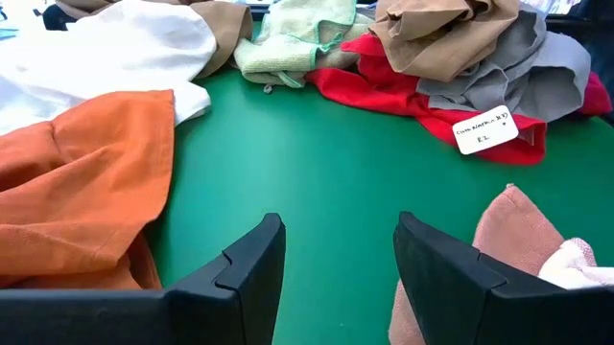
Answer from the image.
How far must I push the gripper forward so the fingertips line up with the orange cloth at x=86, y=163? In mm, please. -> 146 mm
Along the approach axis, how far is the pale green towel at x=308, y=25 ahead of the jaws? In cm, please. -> 41.3 cm
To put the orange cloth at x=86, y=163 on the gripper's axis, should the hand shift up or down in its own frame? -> Down
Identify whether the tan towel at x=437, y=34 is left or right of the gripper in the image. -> Right
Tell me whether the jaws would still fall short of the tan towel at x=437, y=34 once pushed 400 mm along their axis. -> Nope
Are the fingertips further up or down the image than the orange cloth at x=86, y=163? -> Down
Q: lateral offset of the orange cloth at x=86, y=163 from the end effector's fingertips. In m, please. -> 0.196 m to the left
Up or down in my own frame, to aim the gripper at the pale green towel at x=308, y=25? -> Up
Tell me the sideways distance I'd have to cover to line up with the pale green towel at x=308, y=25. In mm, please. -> 14 mm to the left
